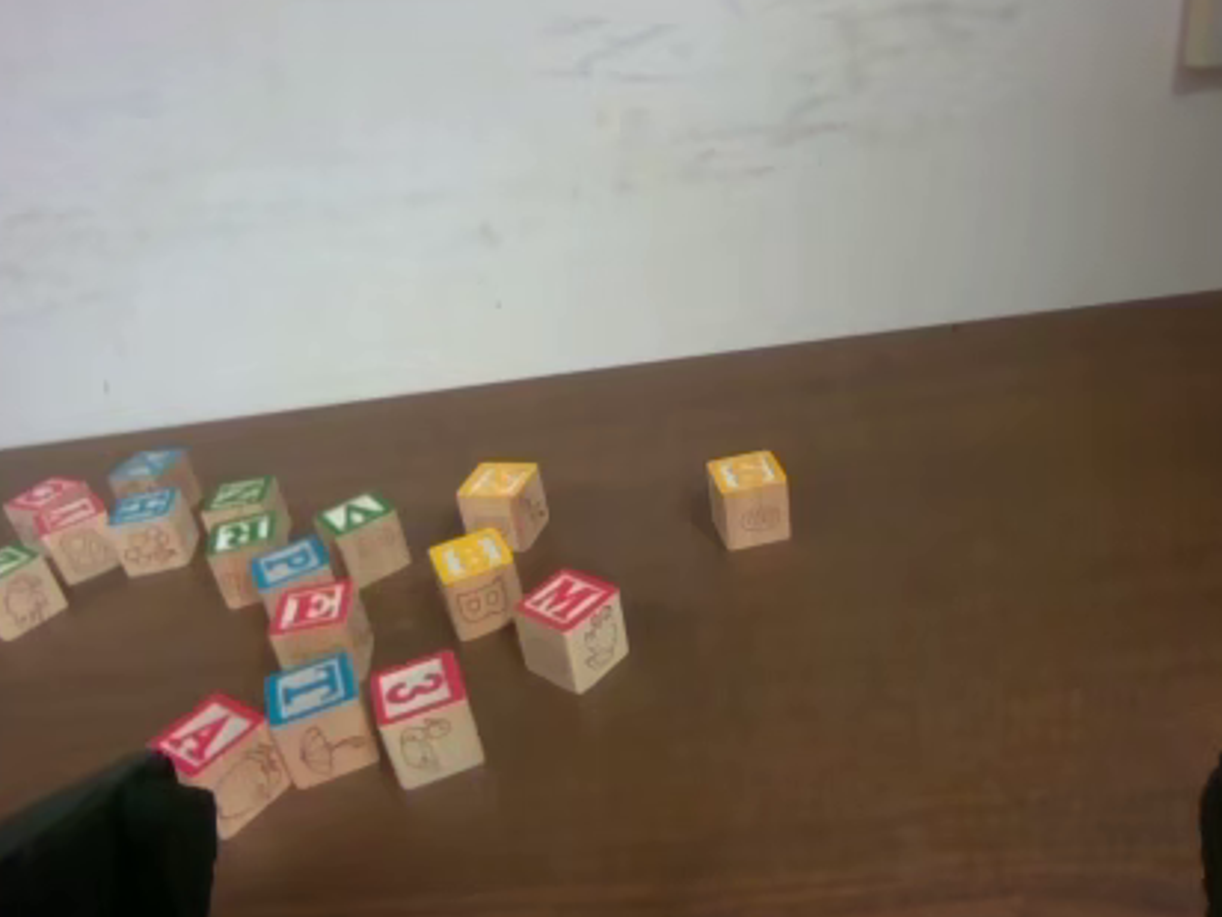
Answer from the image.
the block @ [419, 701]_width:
3.1 cm
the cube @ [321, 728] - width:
3.1 cm
